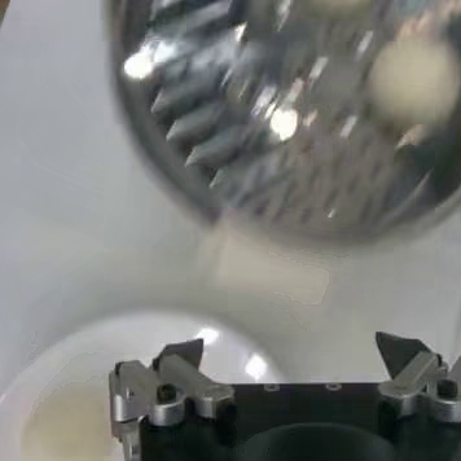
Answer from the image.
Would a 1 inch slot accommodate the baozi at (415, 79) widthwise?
No.
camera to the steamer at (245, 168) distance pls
12.9 inches.
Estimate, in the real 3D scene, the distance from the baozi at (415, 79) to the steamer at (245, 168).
6.1 inches.
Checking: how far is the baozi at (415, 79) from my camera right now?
13.4 inches.
